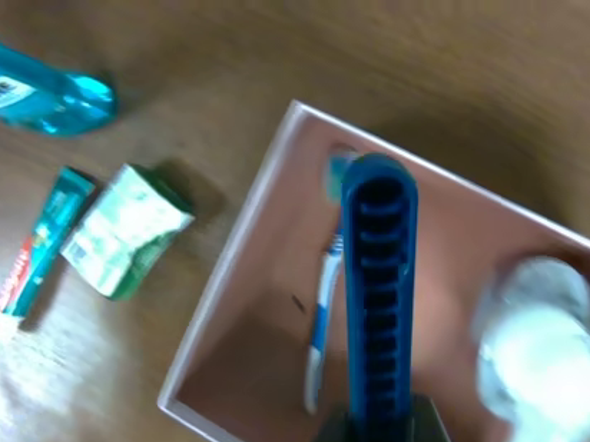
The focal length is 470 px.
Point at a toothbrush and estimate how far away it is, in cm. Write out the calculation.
Location: (317, 335)
Edges: (308, 412), (337, 228)
Span in pixels = √((337 - 308)² + (412 - 228)²) = 186 px
Real span ≈ 13.9 cm
Distance = focal length · real span / span in pixels = 470 · 13.9 / 186 = 35.1 cm
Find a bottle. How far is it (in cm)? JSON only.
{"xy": [550, 378], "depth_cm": 16.0}
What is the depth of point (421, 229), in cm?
33.0
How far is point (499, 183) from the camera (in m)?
0.322
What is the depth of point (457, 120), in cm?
32.5
